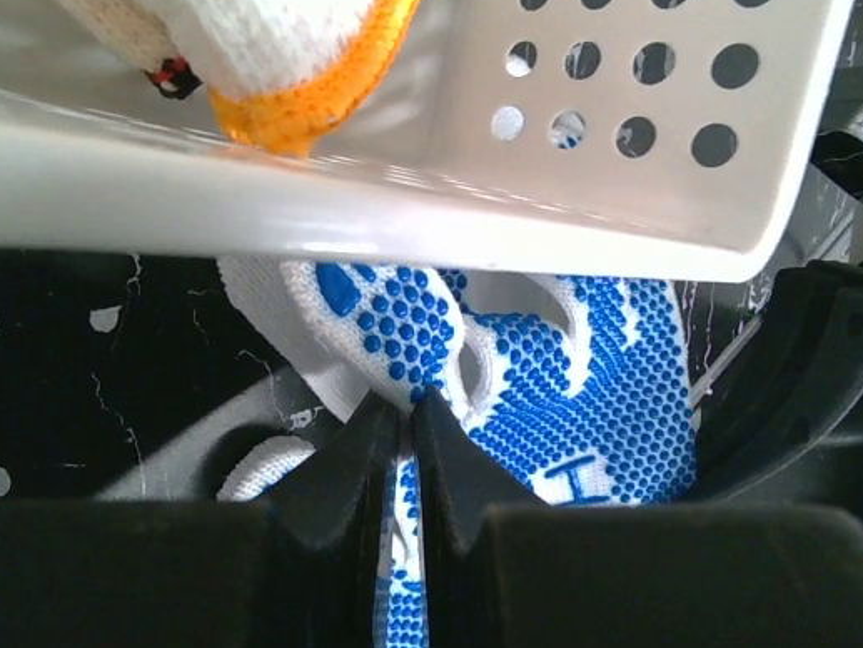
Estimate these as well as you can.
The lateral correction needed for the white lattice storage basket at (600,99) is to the right.
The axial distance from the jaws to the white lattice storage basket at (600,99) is 1.7 inches.
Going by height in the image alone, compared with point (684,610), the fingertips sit higher.
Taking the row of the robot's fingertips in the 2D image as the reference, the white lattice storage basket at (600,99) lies above it.
